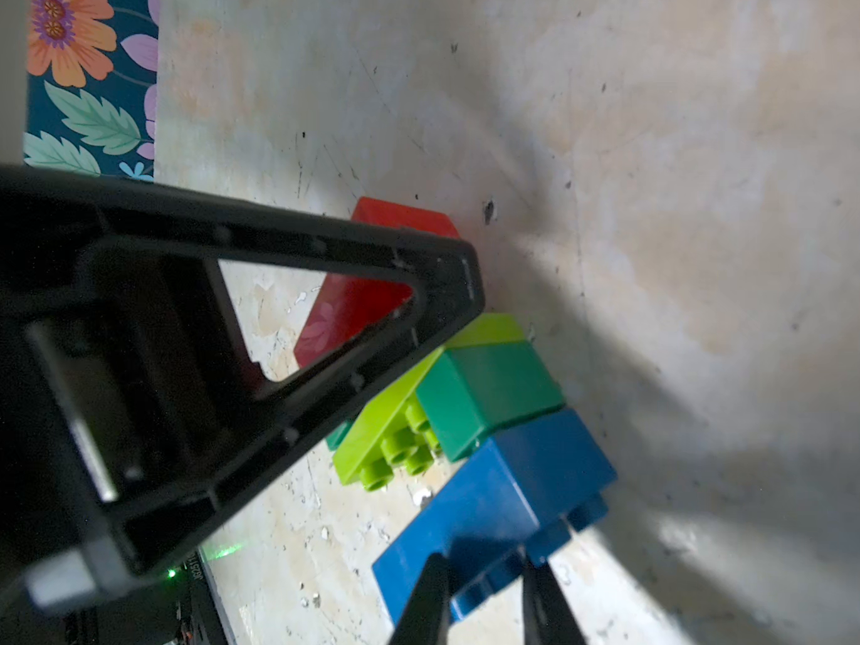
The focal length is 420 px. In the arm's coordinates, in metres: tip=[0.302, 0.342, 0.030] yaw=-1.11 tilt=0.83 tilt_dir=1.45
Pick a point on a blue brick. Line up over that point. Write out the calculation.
Blue brick: at (499, 496)
Where the gripper would land: (477, 575)
Gap right in the image: about 0.012 m
Gap up in the image: about 0.022 m
Image right, in the arm's axes = (cos(yaw), sin(yaw)) = (cos(-1.11), sin(-1.11)) = (0.445, -0.896)
Image up, in the arm's axes = (-sin(yaw), cos(yaw)) = (0.896, 0.445)
Move = gap right * image right + gap up * image up = 0.012 * (0.445, -0.896) + 0.022 * (0.896, 0.445) = (0.025, -0.001) m
New position = tip + move = (0.302, 0.342) + (0.025, -0.001) = (0.327, 0.341) m
Length of the move = sqrt(0.025^2 + (-0.001)^2) = 0.025 m
Lined up before moving (within 0.02 m)? 0.025 >= 0.02, so no
